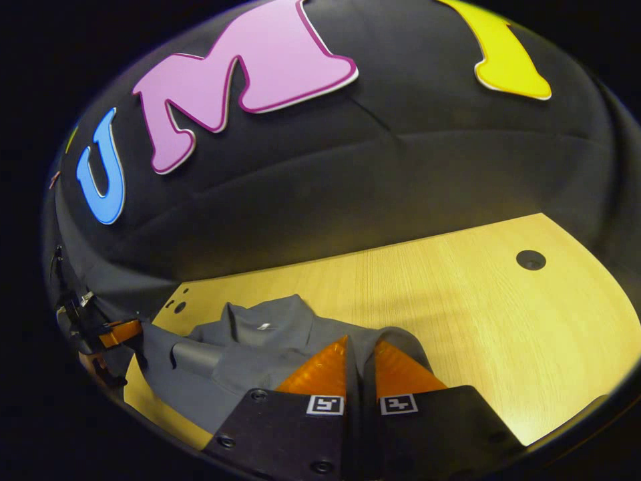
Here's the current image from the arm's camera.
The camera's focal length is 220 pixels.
Input: Give the depth of pixel (198,137) relative to the camera.
Output: Approx. 24 centimeters.
Input: From the camera, how far is pixel (261,215)?
Output: Approx. 35 centimeters.
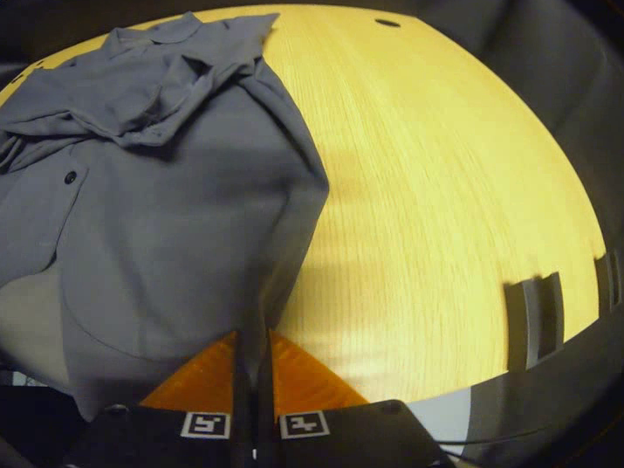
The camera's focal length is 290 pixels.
Input: Give the depth of pixel (373,357) relative to the camera.
Output: Approx. 15 centimeters.
Input: From the camera, how far is pixel (187,92)?
Output: Approx. 20 centimeters.
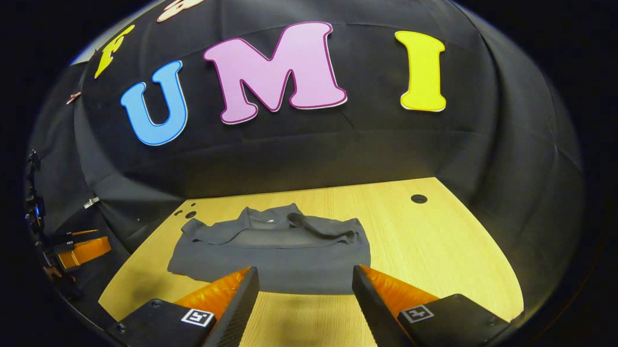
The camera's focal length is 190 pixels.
Input: Give the depth of pixel (311,180) relative to the camera.
Output: Approx. 65 centimeters.
Input: From the camera, how far is pixel (283,217)?
Output: Approx. 52 centimeters.
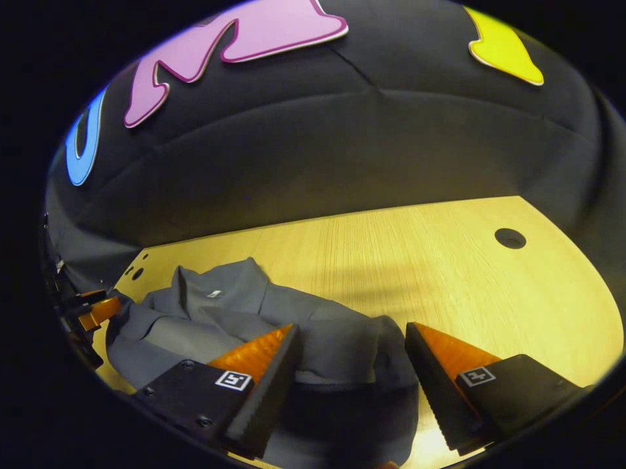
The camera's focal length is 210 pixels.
Input: Give the depth of pixel (393,114) relative to the camera.
Output: Approx. 21 centimeters.
Input: From the camera, how far is pixel (379,163)?
Output: Approx. 27 centimeters.
